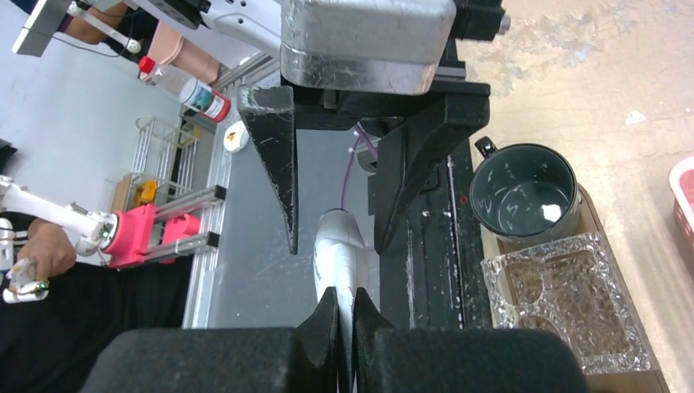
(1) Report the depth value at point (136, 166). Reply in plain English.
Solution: Point (136, 166) sits about 245.6 centimetres away.
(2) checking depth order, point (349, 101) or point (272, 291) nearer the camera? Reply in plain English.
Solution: Point (349, 101) is nearer the lens.
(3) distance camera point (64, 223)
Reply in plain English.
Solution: Close to 80.2 centimetres.
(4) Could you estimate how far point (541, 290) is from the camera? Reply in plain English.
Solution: Point (541, 290) sits about 29.0 centimetres away.
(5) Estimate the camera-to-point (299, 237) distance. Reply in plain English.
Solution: 61.7 centimetres, roughly.
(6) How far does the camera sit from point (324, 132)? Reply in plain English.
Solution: 66.5 centimetres from the camera.
